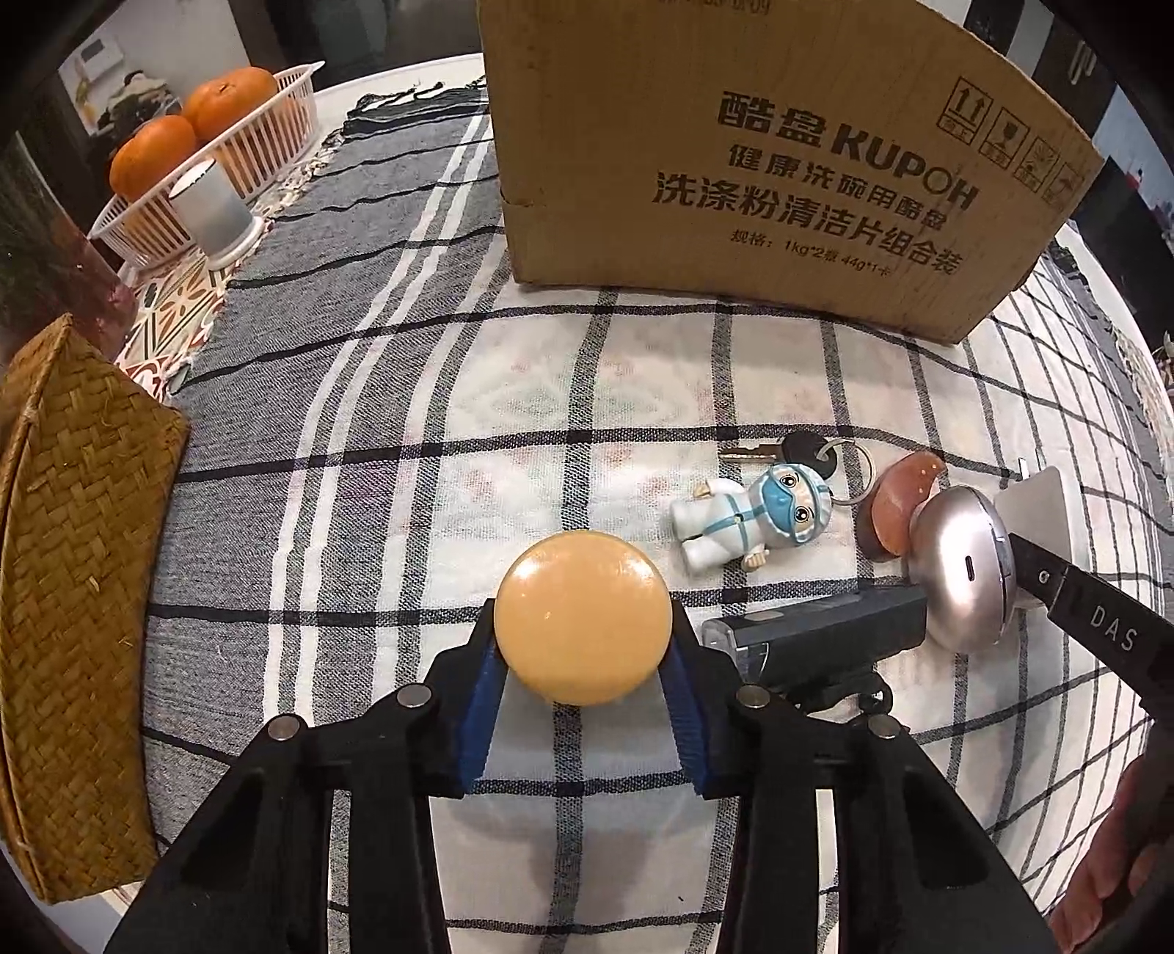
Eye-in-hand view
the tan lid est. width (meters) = 0.039
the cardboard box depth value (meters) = 0.093
